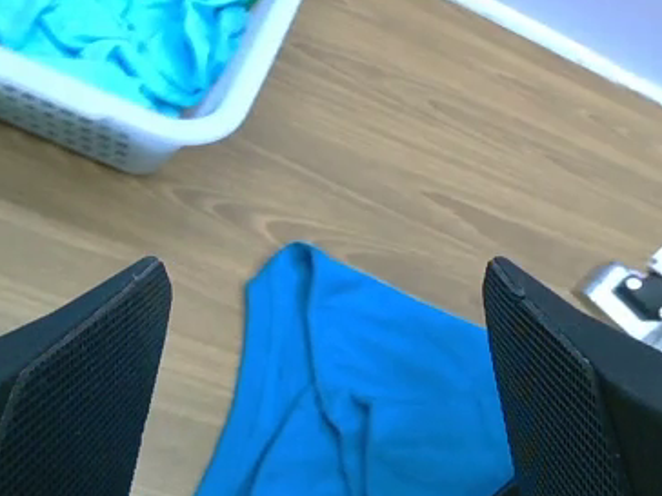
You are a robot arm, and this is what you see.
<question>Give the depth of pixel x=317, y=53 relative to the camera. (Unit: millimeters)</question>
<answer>around 550 mm</answer>
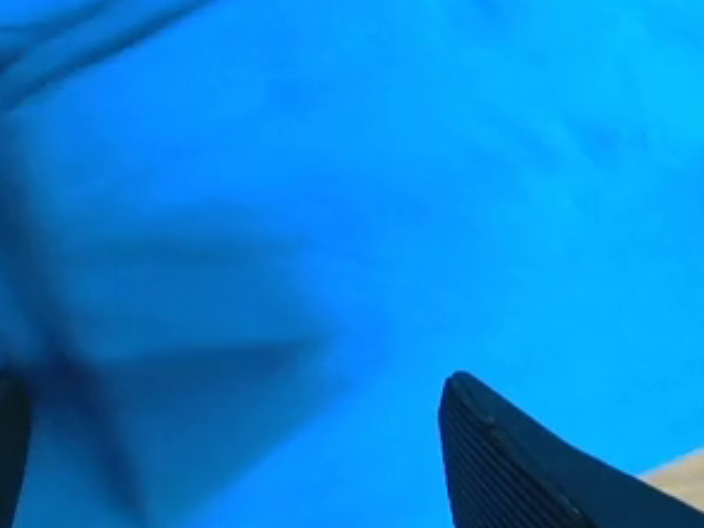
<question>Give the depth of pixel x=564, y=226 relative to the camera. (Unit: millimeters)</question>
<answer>around 203 mm</answer>
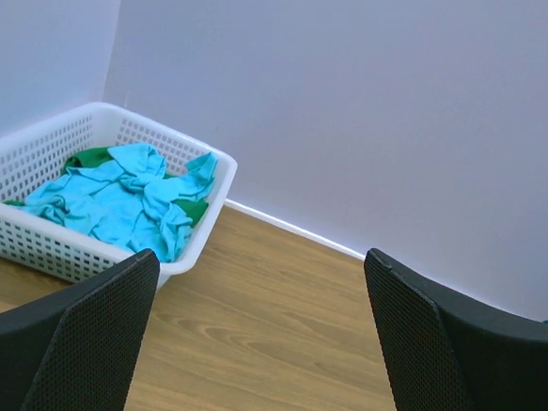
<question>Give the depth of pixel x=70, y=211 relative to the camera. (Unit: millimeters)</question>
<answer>around 443 mm</answer>
